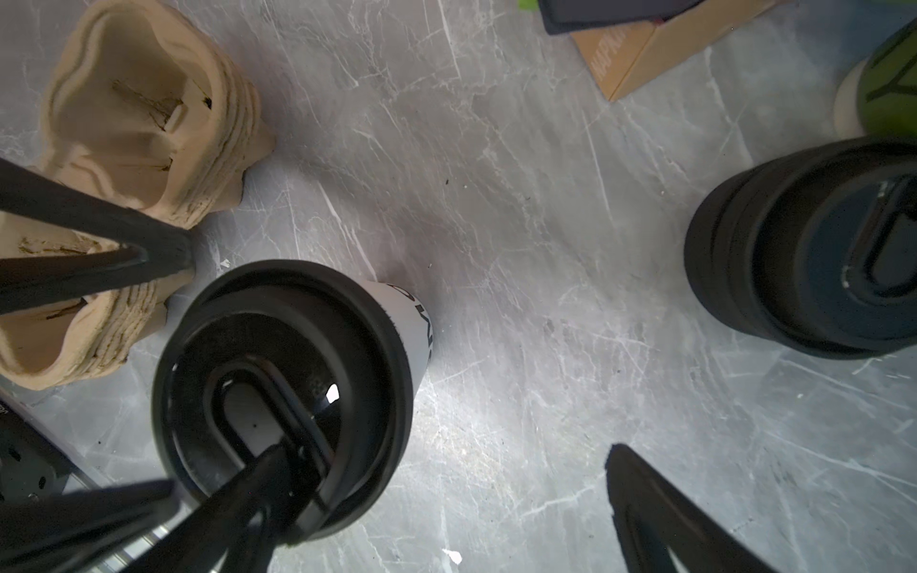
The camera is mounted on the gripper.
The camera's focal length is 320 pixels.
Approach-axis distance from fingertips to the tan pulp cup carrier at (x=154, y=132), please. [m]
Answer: Roughly 0.17 m
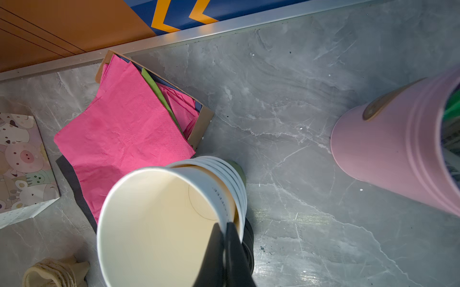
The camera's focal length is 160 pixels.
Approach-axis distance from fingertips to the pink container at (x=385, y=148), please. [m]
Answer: Roughly 0.05 m
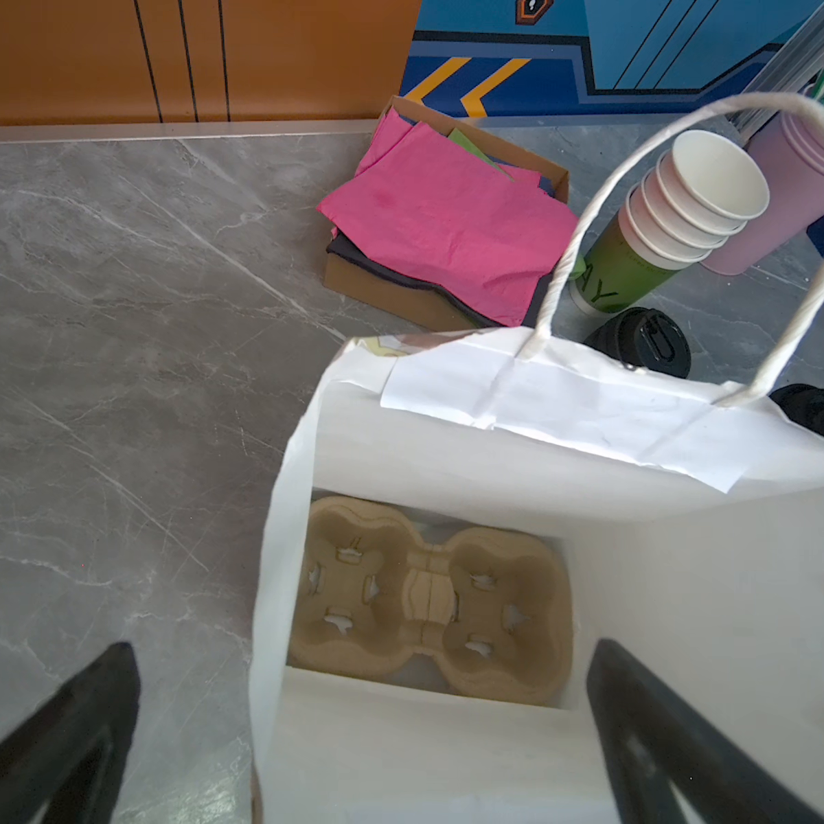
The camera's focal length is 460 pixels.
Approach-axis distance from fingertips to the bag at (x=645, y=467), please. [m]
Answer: Roughly 0.11 m
